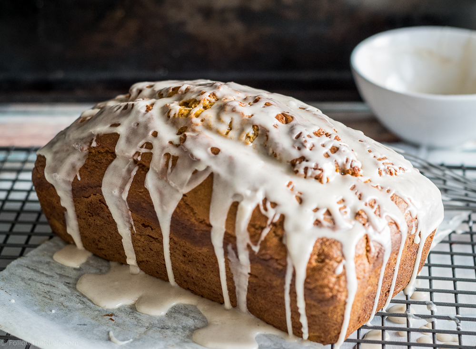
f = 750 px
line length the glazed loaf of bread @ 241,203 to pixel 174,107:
8 centimeters
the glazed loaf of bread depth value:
39 centimeters
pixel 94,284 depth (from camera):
44 centimeters
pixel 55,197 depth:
47 centimeters
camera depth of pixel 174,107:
43 centimeters
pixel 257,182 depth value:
40 centimeters
